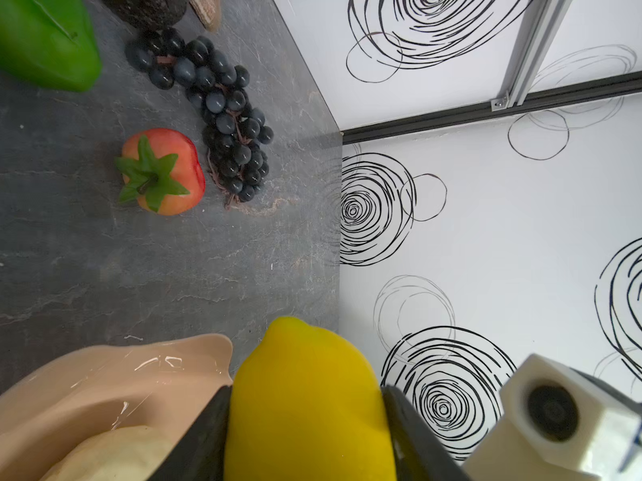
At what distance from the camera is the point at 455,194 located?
70.3 cm

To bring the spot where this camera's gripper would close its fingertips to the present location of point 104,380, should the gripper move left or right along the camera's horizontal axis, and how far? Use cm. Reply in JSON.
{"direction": "left", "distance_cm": 12.1}

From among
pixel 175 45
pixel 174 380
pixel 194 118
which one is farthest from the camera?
pixel 194 118

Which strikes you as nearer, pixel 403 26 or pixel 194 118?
pixel 194 118

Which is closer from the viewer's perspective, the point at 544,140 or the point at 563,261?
the point at 563,261

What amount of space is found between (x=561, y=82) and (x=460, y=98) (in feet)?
0.66

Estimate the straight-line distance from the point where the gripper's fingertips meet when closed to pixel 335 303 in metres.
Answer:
0.58

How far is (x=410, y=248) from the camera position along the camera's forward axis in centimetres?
71.5

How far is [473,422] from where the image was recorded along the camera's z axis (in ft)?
1.97

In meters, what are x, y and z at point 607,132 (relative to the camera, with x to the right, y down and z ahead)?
(0.628, -0.222, 0.622)

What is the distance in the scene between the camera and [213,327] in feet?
0.90

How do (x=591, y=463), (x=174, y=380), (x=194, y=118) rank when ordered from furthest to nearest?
(x=194, y=118), (x=174, y=380), (x=591, y=463)

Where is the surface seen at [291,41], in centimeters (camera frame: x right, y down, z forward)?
(-5.4, -32.7, 47.5)

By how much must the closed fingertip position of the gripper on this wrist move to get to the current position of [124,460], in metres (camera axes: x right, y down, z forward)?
(-0.103, 0.060, 0.048)

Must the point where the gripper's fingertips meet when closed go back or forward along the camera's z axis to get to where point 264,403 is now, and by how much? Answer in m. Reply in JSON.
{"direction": "back", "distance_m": 0.019}

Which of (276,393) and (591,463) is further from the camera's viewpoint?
(591,463)

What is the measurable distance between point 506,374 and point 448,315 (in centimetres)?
15.4

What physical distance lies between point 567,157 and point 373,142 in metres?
0.45

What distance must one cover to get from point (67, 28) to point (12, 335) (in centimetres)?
15.3

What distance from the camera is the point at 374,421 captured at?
0.08 metres

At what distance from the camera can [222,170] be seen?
0.27 meters

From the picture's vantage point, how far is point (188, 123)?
255mm

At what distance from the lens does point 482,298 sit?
0.64m

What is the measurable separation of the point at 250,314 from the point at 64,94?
0.839ft

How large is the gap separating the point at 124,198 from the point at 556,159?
0.83 meters

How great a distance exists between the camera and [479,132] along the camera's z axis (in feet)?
2.34

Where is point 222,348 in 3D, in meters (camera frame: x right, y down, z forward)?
(-0.074, 0.077, 0.198)
